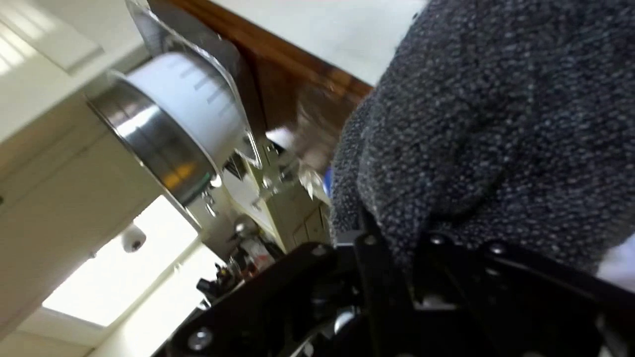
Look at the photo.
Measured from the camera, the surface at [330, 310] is 12.3 centimeters away.
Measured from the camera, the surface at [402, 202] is 13.1 centimeters away.
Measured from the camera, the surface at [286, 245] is 230.2 centimeters away.
